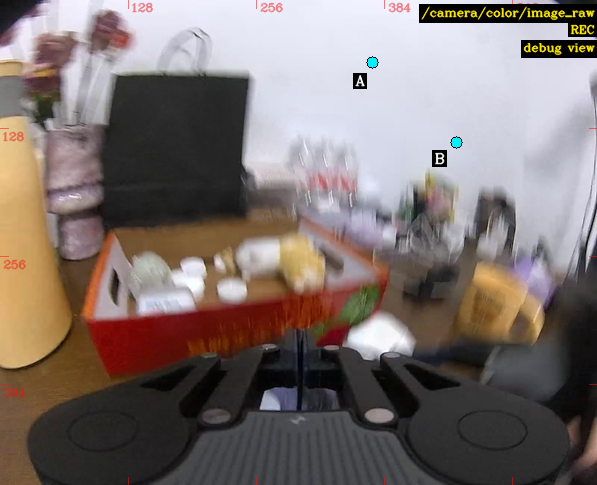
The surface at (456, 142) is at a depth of 0.81 m.
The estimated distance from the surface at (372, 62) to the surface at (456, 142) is 0.47 m.
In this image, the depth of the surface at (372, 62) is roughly 0.56 m.
